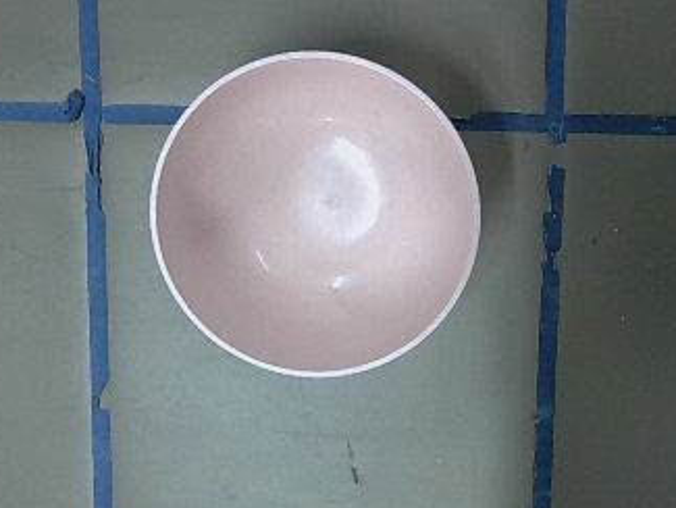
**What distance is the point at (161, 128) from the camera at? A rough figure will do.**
Roughly 51 centimeters.

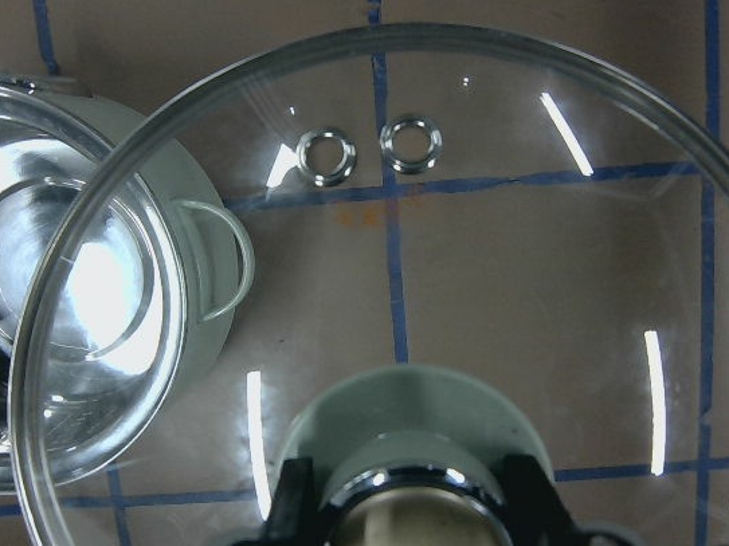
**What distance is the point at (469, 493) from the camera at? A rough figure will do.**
Roughly 12 centimeters.

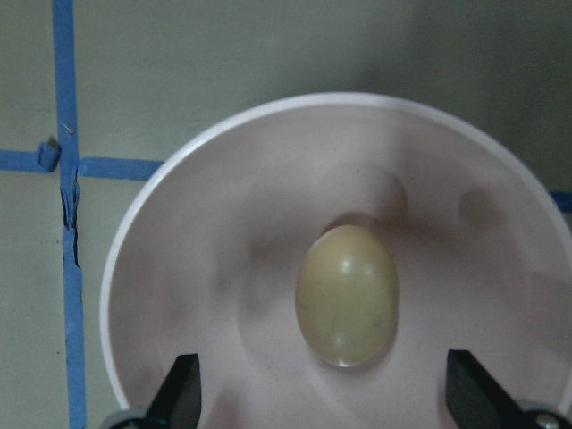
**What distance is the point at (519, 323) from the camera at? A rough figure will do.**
Roughly 14 centimeters.

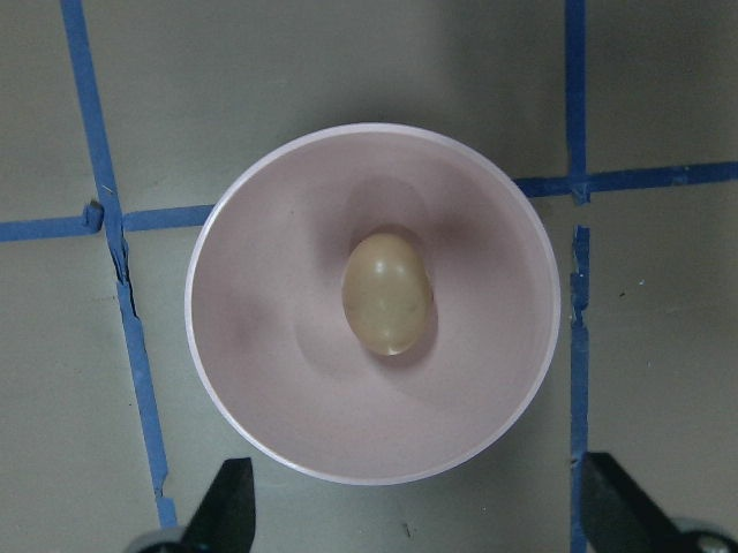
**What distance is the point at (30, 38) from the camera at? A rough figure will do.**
Roughly 25 centimeters.

